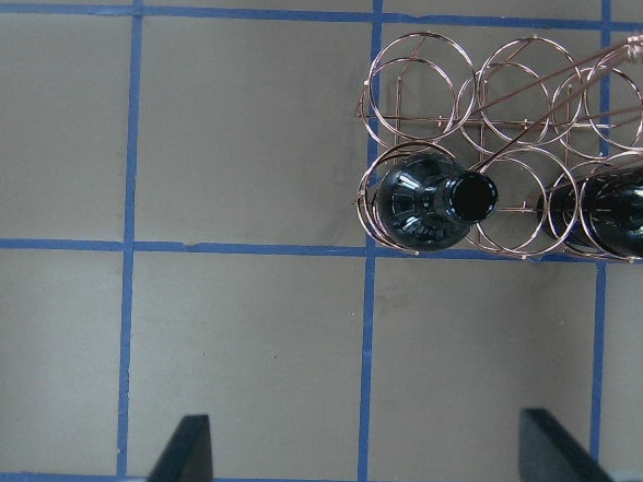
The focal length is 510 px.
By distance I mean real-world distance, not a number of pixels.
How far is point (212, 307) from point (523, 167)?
0.346 m

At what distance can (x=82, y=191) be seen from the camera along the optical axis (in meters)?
0.510

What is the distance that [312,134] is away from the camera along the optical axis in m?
0.510

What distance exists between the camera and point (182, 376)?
51.4cm

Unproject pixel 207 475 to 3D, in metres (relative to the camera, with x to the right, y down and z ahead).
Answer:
(-0.032, 0.066, 0.143)

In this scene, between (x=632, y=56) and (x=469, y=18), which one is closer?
(x=632, y=56)

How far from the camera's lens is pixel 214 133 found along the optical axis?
0.509m

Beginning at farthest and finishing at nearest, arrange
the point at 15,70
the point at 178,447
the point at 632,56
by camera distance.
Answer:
the point at 15,70, the point at 632,56, the point at 178,447

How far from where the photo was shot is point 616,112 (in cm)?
49.0

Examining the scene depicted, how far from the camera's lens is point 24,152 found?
1.670 ft

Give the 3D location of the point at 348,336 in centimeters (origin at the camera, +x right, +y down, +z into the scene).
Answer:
(2.7, 9.6, 51.3)

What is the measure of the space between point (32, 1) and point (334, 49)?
1.011 ft

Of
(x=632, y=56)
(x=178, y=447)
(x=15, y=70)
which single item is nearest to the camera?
(x=178, y=447)

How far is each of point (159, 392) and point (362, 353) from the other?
209 mm

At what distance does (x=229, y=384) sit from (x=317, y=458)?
0.385ft

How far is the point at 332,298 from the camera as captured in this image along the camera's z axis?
51.3cm

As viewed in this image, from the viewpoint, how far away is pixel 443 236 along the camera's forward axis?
1.135 ft

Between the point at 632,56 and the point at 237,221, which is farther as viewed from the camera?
the point at 237,221

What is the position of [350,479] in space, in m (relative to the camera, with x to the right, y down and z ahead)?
(0.029, 0.242, 0.517)

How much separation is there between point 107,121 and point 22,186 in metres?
0.108

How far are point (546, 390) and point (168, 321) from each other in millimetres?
390

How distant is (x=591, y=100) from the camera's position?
20.11 inches
